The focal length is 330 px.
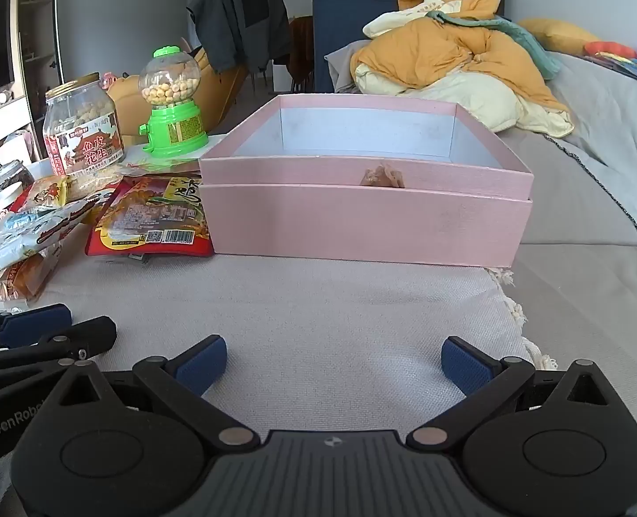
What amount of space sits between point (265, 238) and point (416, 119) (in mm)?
237

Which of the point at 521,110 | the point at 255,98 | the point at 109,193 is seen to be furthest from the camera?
the point at 255,98

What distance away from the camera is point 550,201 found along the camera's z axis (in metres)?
0.45

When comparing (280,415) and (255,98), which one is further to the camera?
(255,98)

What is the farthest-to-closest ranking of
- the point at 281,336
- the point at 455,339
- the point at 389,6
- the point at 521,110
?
the point at 389,6 → the point at 521,110 → the point at 281,336 → the point at 455,339

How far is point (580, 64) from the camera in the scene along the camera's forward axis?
0.61 meters

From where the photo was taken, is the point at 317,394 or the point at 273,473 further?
the point at 317,394

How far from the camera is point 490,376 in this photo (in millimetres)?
87

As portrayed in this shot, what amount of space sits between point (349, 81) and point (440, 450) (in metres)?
1.35

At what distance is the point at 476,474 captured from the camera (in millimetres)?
41

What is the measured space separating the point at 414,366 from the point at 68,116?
1.576ft

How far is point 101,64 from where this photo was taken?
234.9cm

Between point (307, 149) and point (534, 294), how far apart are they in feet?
0.97

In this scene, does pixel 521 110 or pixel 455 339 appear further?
pixel 521 110

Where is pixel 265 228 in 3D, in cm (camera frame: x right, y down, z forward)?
(-3.2, -1.8, 20.0)

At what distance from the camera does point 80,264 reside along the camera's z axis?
0.691 feet

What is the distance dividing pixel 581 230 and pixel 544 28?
0.83 metres

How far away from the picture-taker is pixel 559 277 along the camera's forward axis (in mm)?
301

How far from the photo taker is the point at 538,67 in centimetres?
69.5

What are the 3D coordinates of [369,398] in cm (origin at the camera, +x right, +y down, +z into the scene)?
(2.1, 6.0, 13.1)

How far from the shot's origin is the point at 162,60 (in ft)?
1.11

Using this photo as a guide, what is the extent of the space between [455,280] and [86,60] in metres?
3.56

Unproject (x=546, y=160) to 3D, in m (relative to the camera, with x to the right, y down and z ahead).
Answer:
(0.481, -0.210, 0.553)
